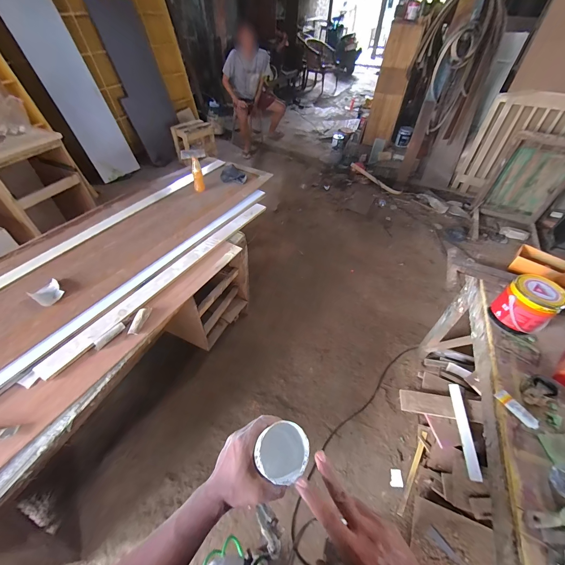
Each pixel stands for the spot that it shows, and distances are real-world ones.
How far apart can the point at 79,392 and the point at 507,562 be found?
1.174 metres

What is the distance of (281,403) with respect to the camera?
1.524 meters

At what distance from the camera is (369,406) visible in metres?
1.510

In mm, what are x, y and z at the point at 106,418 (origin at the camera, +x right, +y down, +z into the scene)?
(-888, 685, 1338)

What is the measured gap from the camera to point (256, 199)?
61.07 inches

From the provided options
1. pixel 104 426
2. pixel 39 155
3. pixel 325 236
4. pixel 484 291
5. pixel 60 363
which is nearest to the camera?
pixel 60 363

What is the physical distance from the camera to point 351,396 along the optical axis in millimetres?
1523

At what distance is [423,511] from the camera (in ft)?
3.796

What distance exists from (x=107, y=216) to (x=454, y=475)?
6.630 ft

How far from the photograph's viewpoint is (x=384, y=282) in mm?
2179

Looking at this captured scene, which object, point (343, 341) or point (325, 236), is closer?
point (343, 341)

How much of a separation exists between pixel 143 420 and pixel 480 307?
1651 millimetres

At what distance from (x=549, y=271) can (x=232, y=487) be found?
1385mm

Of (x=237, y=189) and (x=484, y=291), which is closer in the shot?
(x=484, y=291)

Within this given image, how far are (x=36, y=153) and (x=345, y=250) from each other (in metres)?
2.295

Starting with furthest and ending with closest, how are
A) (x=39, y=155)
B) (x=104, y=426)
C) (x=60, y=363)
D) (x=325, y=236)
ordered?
(x=325, y=236) → (x=39, y=155) → (x=104, y=426) → (x=60, y=363)

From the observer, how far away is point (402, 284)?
84.71 inches

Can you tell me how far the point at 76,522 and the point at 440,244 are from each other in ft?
9.900

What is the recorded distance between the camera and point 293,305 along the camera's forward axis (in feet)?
6.605

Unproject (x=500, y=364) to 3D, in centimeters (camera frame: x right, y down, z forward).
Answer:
(69.9, 26.4, 85.4)

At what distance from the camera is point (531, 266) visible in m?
1.091

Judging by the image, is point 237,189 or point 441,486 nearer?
point 441,486

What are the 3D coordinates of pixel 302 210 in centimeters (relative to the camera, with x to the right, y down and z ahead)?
(20.3, -75.1, 277.3)
